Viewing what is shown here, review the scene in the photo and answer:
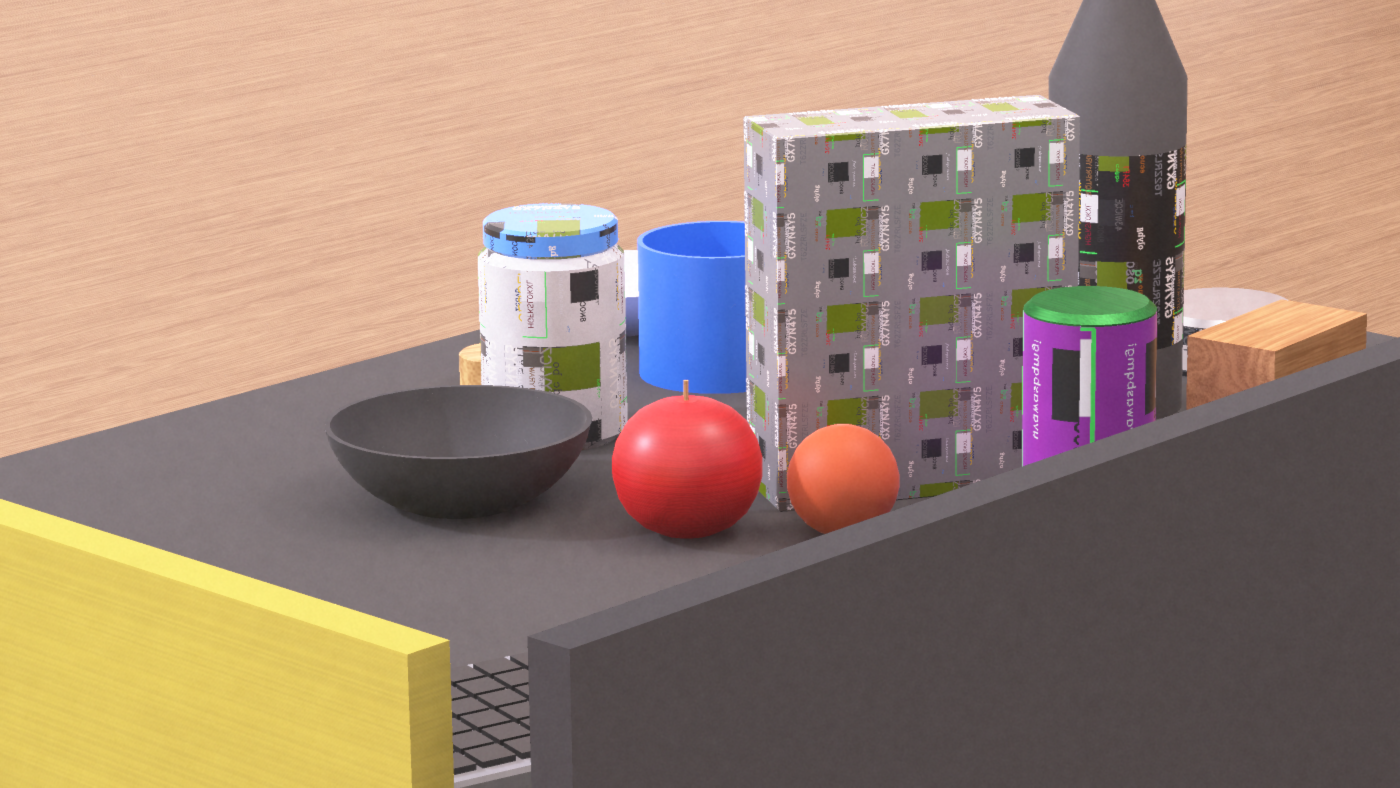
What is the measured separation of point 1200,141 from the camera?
6104 millimetres

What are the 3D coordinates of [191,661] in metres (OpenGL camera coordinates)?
(-0.186, -0.098, -1.514)

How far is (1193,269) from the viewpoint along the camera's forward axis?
17.564 ft

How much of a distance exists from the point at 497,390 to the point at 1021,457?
0.923ft

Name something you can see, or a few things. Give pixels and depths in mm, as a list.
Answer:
- box (903, 277): 2108 mm
- ball (842, 477): 2049 mm

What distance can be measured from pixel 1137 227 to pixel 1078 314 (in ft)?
0.78

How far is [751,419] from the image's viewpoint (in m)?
2.16

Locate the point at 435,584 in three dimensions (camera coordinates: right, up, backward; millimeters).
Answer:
(-129, -93, -2017)

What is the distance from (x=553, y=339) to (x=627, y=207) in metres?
3.54

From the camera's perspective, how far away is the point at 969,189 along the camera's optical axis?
82.91 inches

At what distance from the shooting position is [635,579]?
79.53 inches

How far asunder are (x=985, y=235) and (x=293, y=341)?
301.9 centimetres

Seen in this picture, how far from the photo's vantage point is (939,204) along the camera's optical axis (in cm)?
210.3

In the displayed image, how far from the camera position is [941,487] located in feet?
7.04

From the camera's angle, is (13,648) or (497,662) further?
(497,662)

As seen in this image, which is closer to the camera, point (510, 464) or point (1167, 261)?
point (510, 464)

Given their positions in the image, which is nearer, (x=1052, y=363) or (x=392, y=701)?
(x=392, y=701)

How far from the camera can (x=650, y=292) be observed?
7.701ft
